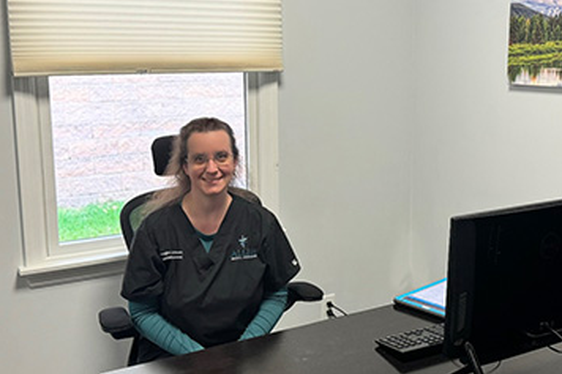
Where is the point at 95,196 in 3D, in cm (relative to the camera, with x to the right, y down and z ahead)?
(-71, 4, 301)

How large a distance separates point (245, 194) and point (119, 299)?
32.0 inches

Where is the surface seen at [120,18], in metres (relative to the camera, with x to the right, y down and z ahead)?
(-0.58, -0.61, 2.83)

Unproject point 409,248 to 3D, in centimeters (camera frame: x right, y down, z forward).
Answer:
(63, 30, 369)

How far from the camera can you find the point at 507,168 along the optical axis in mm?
3037

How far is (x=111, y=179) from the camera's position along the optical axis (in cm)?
302

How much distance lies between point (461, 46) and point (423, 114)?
401mm

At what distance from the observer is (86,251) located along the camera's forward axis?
9.85 ft

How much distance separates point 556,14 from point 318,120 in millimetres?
1102

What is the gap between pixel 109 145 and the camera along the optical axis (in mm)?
3000

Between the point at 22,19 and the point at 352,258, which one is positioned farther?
the point at 352,258

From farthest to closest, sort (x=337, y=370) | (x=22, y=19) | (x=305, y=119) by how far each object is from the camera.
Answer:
(x=305, y=119)
(x=22, y=19)
(x=337, y=370)

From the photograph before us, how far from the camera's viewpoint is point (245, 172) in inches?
128

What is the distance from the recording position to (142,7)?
2859 mm

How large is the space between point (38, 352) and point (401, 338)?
1.54 m

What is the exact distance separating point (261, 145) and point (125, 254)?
704 millimetres

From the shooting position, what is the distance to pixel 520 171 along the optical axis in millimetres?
2973

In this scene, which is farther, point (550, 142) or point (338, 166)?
point (338, 166)

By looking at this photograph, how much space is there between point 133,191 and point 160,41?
23.6 inches

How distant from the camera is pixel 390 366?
1902 millimetres

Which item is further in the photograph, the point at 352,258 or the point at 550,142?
the point at 352,258

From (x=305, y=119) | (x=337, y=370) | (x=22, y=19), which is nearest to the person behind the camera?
(x=337, y=370)

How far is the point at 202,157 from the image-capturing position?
2401mm
